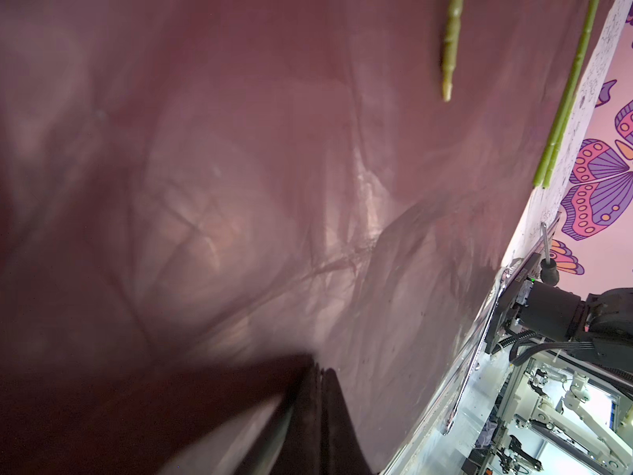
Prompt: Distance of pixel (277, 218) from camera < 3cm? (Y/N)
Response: N.

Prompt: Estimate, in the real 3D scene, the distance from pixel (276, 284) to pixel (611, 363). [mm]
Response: 425mm.

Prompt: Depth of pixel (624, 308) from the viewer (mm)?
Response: 291mm.

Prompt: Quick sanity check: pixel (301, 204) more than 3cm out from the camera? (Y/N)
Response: Y.

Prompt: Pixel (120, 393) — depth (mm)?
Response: 52mm.

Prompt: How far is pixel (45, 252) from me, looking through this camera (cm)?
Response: 3.9cm.

